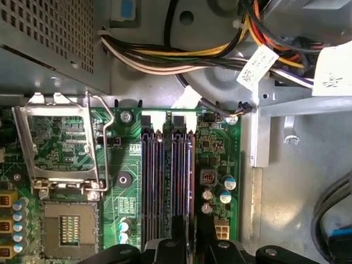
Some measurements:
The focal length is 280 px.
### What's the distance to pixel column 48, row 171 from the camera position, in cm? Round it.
18 centimetres

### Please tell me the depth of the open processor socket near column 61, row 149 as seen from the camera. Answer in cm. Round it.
19 centimetres

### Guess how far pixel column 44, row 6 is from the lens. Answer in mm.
96 millimetres

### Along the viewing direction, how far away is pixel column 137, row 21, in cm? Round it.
20 centimetres

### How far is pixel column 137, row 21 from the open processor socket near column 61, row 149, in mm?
104 millimetres

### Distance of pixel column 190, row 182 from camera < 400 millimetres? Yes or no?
yes

